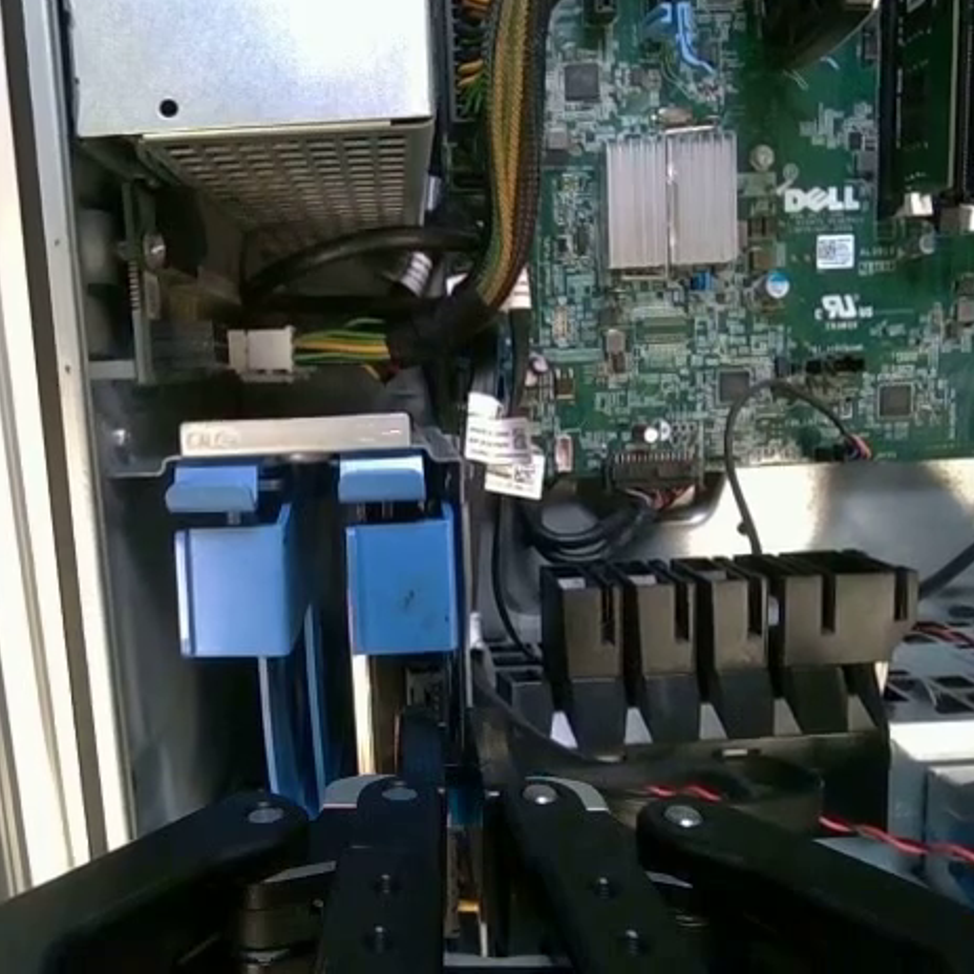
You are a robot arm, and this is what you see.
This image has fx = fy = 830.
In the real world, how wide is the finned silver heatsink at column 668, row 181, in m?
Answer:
0.043 metres
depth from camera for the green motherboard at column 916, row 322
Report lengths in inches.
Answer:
11.5 inches
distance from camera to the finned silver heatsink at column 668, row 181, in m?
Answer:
0.277 metres
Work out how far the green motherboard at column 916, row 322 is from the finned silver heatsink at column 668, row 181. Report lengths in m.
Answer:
0.105 metres
